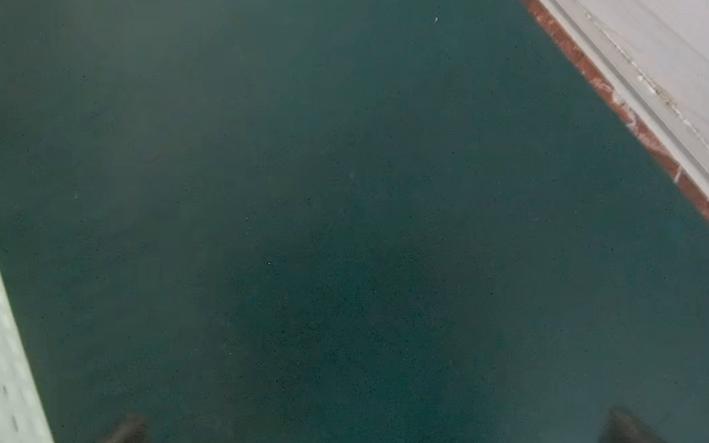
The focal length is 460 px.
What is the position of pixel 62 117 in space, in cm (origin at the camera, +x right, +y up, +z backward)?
(-15.1, 5.2, -24.1)

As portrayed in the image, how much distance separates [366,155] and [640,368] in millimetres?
145

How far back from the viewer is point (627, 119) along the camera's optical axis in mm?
222

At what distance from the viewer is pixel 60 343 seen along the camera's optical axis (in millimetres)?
203

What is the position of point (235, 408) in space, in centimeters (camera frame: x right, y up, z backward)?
(-4.6, -6.8, -19.2)

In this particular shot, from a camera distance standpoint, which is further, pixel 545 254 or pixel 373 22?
pixel 373 22

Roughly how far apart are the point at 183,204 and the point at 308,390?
99 millimetres

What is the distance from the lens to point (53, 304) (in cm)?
20.9

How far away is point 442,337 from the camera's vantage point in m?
0.196

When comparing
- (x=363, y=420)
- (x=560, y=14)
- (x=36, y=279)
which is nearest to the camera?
(x=363, y=420)

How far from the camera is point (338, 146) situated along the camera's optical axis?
0.226 m

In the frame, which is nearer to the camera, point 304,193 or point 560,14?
point 304,193

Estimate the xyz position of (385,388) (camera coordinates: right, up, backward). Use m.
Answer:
(0.014, -0.062, -0.191)

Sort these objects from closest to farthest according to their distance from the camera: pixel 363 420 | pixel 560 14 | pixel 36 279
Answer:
pixel 363 420 → pixel 36 279 → pixel 560 14

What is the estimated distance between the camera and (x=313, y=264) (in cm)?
20.8

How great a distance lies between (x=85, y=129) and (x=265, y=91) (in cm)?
9.3

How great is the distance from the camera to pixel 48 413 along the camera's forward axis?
0.195m

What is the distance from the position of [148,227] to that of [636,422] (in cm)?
19.9

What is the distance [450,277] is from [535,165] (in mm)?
68

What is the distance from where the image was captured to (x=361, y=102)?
0.767ft

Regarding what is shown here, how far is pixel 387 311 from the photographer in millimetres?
200

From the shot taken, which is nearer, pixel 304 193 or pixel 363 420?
pixel 363 420

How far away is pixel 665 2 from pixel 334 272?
219 mm
